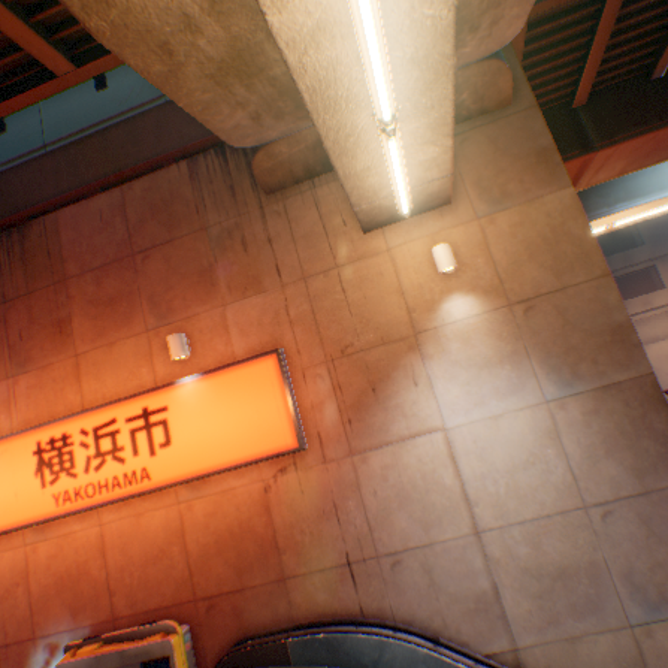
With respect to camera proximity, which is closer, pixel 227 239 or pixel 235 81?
pixel 235 81

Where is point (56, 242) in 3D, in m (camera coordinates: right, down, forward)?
(-5.47, -1.80, 9.40)

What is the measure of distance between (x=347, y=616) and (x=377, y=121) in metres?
6.76

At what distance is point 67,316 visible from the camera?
9.06 m

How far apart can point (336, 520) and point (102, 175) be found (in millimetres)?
7905

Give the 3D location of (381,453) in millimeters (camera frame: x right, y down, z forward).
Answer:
(734, 1824, 7390)

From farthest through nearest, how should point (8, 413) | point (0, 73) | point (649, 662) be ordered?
point (8, 413) → point (0, 73) → point (649, 662)

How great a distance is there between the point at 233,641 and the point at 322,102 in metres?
7.65

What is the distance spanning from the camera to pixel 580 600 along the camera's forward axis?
6517mm

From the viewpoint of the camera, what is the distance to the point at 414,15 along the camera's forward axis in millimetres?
3880

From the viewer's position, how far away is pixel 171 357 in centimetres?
845

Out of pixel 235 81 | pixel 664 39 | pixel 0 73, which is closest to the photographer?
pixel 235 81

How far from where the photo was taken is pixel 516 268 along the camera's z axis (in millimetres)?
7352

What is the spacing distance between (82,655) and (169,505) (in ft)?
7.55

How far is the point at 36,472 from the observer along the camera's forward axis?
8.47 metres

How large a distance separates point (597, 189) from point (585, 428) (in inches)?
479

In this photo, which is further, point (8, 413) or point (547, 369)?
point (8, 413)

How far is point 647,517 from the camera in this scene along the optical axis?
21.3 ft

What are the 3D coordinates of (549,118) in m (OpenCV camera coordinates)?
(5.09, -5.10, 11.12)

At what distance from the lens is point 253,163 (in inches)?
307

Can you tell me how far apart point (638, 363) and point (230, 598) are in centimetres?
703

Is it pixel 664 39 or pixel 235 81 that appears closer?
pixel 235 81

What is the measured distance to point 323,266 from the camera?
8.06m
